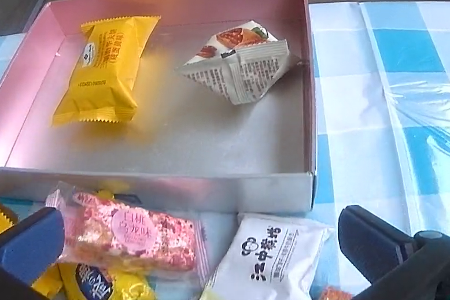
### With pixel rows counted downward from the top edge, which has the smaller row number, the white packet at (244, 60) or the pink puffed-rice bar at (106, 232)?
The white packet.

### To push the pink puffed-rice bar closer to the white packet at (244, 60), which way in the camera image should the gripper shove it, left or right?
Right.

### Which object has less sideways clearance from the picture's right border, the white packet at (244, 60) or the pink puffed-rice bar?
The white packet.

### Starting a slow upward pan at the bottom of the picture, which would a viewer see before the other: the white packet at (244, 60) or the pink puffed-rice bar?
The pink puffed-rice bar.

